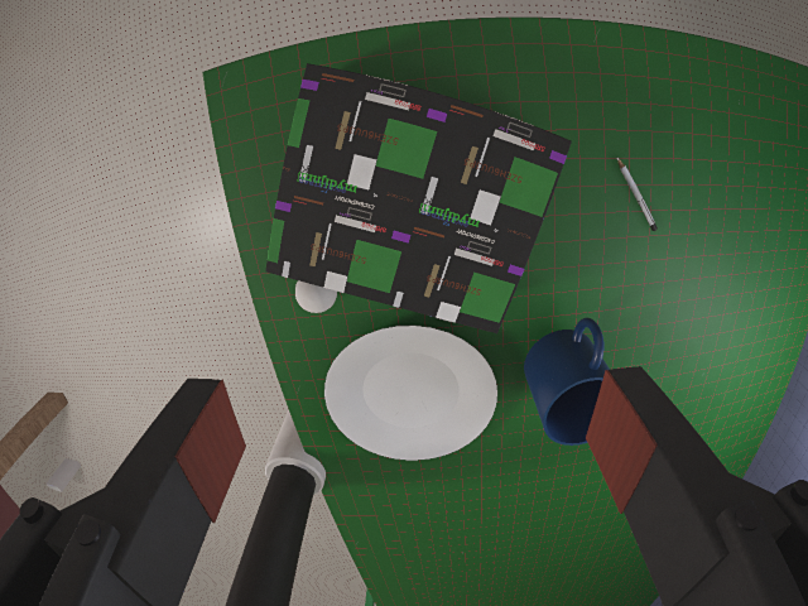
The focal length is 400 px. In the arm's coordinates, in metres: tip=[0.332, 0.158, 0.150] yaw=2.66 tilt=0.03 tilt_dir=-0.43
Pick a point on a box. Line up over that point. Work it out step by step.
Box: at (410, 197)
Where the gripper would land: (419, 199)
Error right in the picture ≈ -0.006 m
Error up in the picture ≈ 0.001 m
Picture right, in the arm's axes = (cos(yaw), sin(yaw)) = (cos(2.66), sin(2.66)) = (-0.886, 0.463)
Picture up, in the arm's axes = (-sin(yaw), cos(yaw)) = (-0.463, -0.886)
Move = error right × picture right + error up × picture up = -0.006 × (-0.886, 0.463) + 0.001 × (-0.463, -0.886) = (0.005, -0.004) m
Target = tip + move = (0.332, 0.158) + (0.005, -0.004) = (0.337, 0.154) m
Length of the move = √(0.005² + (-0.004)²) = 0.006 m
Already lined up (within 0.02 m)? 0.006 < 0.02, so yes
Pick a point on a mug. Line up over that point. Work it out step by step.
Mug: at (561, 371)
Where the gripper would land: (419, 199)
Error right in the picture ≈ 0.138 m
Error up in the picture ≈ -0.168 m
Picture right, in the arm's axes = (cos(yaw), sin(yaw)) = (cos(2.66), sin(2.66)) = (-0.886, 0.463)
Picture up, in the arm's axes = (-sin(yaw), cos(yaw)) = (-0.463, -0.886)
Move = error right × picture right + error up × picture up = 0.138 × (-0.886, 0.463) + (-0.168) × (-0.463, -0.886) = (-0.044, 0.213) m
Target = tip + move = (0.332, 0.158) + (-0.044, 0.213) = (0.288, 0.371) m
Length of the move = √((-0.044)² + 0.213²) = 0.217 m
Already lined up (within 0.02 m)? 0.217 ≥ 0.02, so no
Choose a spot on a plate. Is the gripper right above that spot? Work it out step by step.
Plate: at (410, 393)
Where the gripper would land: (419, 199)
Error right in the picture ≈ -0.015 m
Error up in the picture ≈ -0.241 m
Picture right, in the arm's axes = (cos(yaw), sin(yaw)) = (cos(2.66), sin(2.66)) = (-0.886, 0.463)
Picture up, in the arm's axes = (-sin(yaw), cos(yaw)) = (-0.463, -0.886)
Move = error right × picture right + error up × picture up = -0.015 × (-0.886, 0.463) + (-0.241) × (-0.463, -0.886) = (0.125, 0.207) m
Target = tip + move = (0.332, 0.158) + (0.125, 0.207) = (0.457, 0.365) m
Length of the move = √(0.125² + 0.207²) = 0.242 m
Lined up (within 0.02 m)? 0.242 ≥ 0.02, so no
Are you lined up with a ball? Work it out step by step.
Ball: at (314, 297)
Where the gripper would land: (419, 199)
Error right in the picture ≈ -0.102 m
Error up in the picture ≈ -0.096 m
Picture right, in the arm's axes = (cos(yaw), sin(yaw)) = (cos(2.66), sin(2.66)) = (-0.886, 0.463)
Picture up, in the arm's axes = (-sin(yaw), cos(yaw)) = (-0.463, -0.886)
Move = error right × picture right + error up × picture up = -0.102 × (-0.886, 0.463) + (-0.096) × (-0.463, -0.886) = (0.135, 0.038) m
Target = tip + move = (0.332, 0.158) + (0.135, 0.038) = (0.467, 0.196) m
Length of the move = √(0.135² + 0.038²) = 0.140 m
Lined up (within 0.02 m)? 0.140 ≥ 0.02, so no
